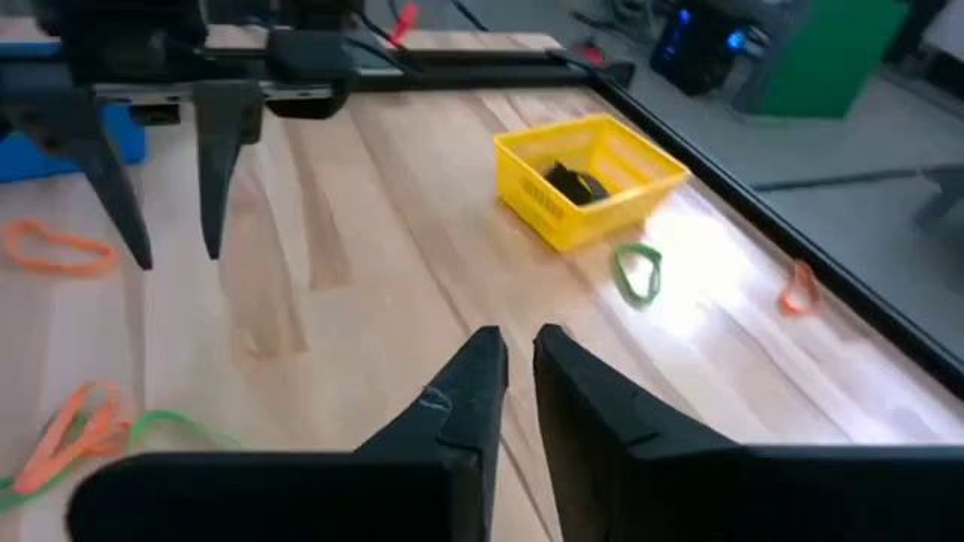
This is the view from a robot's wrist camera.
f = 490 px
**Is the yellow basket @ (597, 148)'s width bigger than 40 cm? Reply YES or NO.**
NO

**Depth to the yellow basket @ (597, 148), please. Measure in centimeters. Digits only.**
50.5

